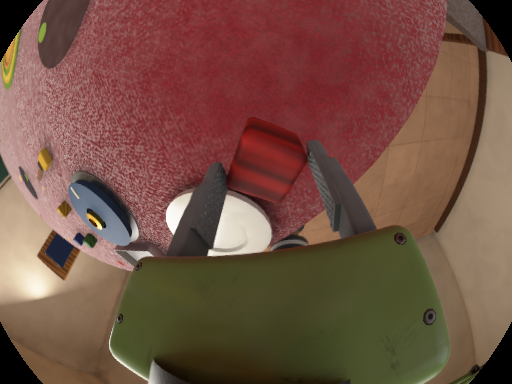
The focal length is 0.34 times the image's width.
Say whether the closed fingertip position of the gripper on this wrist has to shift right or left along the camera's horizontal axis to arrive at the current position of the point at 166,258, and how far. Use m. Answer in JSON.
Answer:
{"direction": "left", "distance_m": 0.043}

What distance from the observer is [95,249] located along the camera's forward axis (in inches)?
23.13

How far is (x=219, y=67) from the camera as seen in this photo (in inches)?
6.71

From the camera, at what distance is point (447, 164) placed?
3.129ft

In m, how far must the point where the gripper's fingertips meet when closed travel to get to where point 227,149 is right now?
0.117

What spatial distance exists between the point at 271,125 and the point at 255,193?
58 millimetres

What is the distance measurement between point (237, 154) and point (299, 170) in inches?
1.76

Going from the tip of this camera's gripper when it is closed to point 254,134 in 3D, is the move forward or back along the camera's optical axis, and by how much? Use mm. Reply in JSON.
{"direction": "back", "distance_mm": 36}

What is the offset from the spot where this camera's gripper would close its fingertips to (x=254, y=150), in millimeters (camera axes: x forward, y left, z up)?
(-33, 9, -1)

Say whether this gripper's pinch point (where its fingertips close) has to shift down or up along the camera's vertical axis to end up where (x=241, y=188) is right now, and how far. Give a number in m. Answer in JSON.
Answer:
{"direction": "down", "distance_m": 0.025}

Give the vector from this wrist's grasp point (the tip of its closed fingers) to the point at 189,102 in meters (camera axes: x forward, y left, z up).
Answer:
(0.056, 0.097, 0.092)

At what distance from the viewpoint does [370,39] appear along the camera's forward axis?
0.405ft

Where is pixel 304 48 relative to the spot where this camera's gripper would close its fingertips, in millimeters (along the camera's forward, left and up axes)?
(6, -50, 142)

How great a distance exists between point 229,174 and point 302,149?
56mm

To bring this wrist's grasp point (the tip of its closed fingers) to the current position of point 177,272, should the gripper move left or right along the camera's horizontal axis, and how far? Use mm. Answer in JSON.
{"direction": "left", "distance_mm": 34}

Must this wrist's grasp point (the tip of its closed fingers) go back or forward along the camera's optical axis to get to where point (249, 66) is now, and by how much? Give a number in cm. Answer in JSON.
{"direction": "forward", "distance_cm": 2.6}

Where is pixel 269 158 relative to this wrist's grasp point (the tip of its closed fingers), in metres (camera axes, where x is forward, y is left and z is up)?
(-0.029, -0.001, -0.006)

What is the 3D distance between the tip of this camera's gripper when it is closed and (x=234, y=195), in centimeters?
14.0

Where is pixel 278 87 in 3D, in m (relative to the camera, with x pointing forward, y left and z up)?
(0.185, -0.028, 0.129)

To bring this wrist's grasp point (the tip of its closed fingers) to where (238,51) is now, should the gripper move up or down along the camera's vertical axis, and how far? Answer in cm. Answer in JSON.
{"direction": "up", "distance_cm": 13.9}
